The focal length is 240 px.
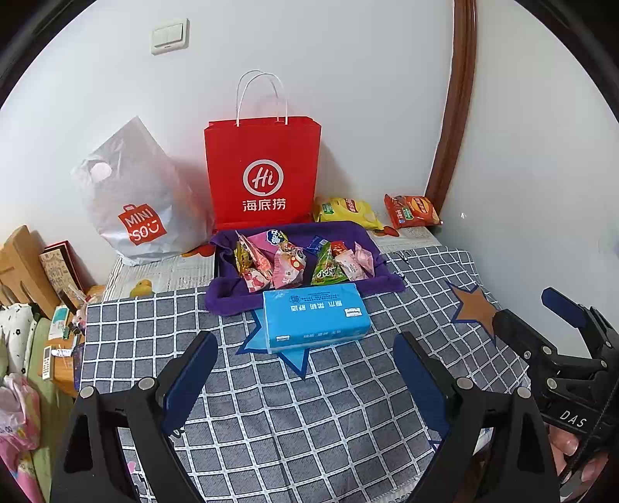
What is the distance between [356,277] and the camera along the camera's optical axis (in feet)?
1.536

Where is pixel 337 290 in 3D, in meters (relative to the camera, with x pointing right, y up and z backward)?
(0.052, -0.035, -0.378)

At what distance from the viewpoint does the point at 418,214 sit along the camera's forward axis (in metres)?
0.655

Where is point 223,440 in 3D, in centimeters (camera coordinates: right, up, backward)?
(-10.7, -22.5, -24.0)

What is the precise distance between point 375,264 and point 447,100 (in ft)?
1.999

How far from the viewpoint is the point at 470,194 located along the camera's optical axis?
58.6cm

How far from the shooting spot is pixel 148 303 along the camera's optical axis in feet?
1.230

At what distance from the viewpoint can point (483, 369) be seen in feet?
1.071

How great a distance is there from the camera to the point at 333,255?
1.625ft

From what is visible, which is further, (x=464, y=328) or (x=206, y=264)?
(x=206, y=264)

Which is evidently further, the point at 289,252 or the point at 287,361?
the point at 289,252

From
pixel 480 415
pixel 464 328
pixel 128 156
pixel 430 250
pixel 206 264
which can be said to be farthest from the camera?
pixel 430 250

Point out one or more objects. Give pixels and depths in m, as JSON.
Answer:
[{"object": "small snack packets", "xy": [294, 260], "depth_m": 0.409}, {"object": "red paper bag", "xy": [263, 170], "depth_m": 0.451}, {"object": "checked cloth", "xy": [348, 406], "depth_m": 0.285}, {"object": "purple-lined tray", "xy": [228, 302], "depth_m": 0.374}, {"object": "blue tissue pack", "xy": [315, 315], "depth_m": 0.341}]

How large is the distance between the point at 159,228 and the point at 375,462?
55.7cm

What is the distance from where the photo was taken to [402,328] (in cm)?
39.9

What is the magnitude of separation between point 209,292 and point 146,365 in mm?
171

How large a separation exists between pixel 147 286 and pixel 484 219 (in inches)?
35.16

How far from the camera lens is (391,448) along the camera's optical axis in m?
0.245
